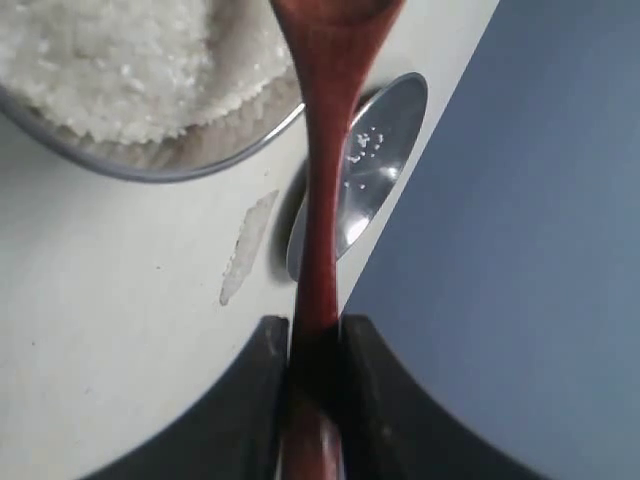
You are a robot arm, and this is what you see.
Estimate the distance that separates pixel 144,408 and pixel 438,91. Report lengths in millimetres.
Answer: Around 409 mm
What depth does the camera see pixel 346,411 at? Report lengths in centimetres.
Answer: Around 10.1 cm
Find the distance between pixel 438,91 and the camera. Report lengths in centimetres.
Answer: Around 52.8 cm
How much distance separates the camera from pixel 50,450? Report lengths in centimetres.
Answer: Around 26.1 cm
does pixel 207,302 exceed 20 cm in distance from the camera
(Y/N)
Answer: Y
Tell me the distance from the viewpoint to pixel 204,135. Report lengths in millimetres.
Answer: Around 141 mm
